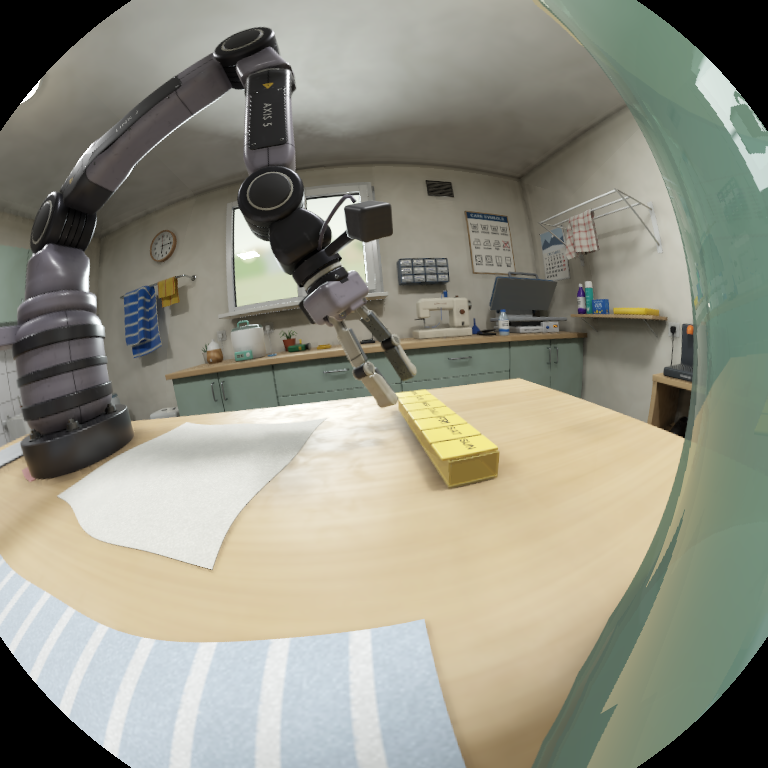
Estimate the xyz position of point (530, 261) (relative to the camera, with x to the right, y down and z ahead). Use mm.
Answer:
(1370, -1145, 2166)

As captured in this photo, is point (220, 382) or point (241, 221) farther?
point (241, 221)

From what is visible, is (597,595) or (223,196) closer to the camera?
(597,595)

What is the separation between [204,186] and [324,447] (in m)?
2.653

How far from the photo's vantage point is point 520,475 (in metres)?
0.167

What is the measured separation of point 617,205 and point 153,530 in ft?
7.632

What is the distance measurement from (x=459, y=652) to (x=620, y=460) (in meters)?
0.183

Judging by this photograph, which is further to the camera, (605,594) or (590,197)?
(590,197)

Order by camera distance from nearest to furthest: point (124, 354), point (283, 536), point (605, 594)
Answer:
point (605, 594)
point (283, 536)
point (124, 354)

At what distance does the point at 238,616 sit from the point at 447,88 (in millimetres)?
2048

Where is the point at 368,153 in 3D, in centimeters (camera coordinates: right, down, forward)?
(-12.3, -183.4, 166.8)

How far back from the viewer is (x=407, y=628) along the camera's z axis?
73mm

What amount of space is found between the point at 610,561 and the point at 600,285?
7.088 ft

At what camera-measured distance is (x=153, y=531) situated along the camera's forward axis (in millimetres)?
116

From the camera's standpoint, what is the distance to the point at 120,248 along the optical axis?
160.9 cm

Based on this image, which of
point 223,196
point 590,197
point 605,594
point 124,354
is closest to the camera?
point 605,594

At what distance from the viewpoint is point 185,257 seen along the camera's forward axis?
1.778 meters

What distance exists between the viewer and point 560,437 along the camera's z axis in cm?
21.1

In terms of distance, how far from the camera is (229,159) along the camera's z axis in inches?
53.26

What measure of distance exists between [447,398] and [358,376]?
18.1cm

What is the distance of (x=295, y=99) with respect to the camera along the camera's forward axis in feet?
3.052

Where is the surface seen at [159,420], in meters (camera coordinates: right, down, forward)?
(-0.394, 0.064, 0.372)

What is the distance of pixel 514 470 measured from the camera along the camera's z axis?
175 millimetres
